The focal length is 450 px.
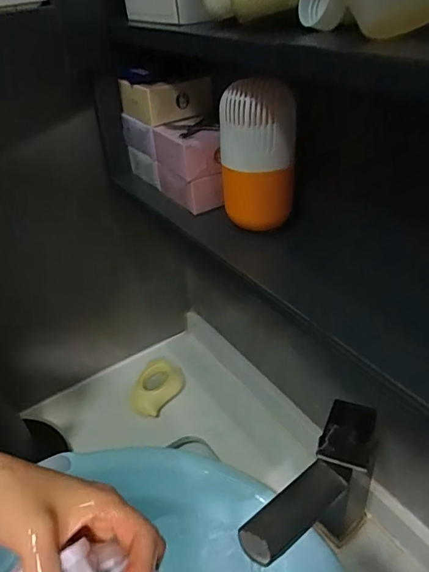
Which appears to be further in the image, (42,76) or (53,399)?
(53,399)

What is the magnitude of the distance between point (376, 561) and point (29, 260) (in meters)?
0.56

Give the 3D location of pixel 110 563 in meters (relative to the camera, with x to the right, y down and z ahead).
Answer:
(-0.060, 0.159, 0.258)

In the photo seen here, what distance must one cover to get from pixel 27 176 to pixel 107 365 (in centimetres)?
34.8

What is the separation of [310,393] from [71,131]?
0.44 m

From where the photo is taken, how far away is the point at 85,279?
706mm

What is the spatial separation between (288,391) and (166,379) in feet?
0.64

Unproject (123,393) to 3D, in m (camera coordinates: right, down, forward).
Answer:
(-0.148, 0.175, 0.737)

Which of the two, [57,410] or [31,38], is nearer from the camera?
[31,38]

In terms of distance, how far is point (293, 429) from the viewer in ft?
2.12

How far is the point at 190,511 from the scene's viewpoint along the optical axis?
55.9 centimetres

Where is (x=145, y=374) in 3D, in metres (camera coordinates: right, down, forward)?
(-0.109, 0.140, 0.715)

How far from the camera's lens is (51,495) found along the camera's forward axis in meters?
0.27

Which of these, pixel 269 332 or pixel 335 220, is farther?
pixel 269 332

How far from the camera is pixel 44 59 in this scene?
42.9 cm

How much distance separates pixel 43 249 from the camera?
635 mm

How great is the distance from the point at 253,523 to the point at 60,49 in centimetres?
47.9

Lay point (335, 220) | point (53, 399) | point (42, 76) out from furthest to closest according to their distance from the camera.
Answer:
1. point (53, 399)
2. point (42, 76)
3. point (335, 220)

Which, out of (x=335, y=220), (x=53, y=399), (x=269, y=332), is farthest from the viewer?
(x=53, y=399)

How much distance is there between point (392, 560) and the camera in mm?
487

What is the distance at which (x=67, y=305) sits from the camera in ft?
2.29

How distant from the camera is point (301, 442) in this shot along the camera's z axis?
63.1 cm

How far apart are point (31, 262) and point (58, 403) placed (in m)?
0.23
